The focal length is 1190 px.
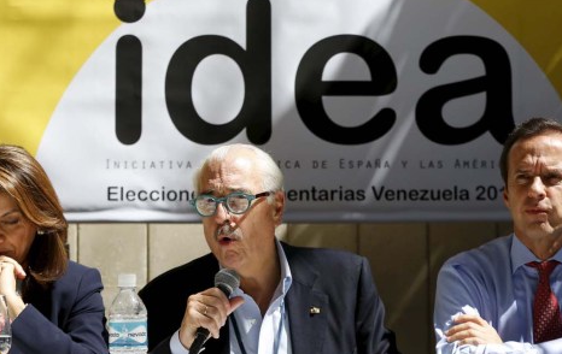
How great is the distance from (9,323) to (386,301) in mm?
2107

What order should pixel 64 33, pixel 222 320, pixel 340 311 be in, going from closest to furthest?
pixel 222 320 → pixel 340 311 → pixel 64 33

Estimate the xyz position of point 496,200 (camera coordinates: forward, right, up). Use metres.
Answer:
(4.02, 0.73, -0.08)

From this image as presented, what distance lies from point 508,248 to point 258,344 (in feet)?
2.67

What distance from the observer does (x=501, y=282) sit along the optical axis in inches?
135

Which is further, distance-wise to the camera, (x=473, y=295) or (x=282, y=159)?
(x=282, y=159)

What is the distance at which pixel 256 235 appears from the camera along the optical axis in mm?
3241

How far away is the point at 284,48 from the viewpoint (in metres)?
4.05

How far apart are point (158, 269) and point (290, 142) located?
31.4 inches

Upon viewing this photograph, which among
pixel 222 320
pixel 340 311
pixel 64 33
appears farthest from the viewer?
pixel 64 33

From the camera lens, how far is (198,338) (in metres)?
2.67

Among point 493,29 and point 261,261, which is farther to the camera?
point 493,29

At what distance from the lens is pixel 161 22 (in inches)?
159

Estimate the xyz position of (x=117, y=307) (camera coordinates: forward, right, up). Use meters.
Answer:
(2.68, -0.37, -0.29)

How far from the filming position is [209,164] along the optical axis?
10.7ft

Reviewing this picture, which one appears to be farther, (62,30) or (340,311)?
(62,30)

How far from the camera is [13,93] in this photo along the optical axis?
401cm

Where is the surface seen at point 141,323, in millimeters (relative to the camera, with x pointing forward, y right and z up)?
(2698, -315, -332)

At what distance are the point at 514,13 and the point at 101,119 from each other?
1.45 m

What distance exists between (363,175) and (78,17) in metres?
1.10

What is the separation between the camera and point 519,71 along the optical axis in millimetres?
4051

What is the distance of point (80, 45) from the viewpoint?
13.2ft

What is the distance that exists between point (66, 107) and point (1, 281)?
1016 mm
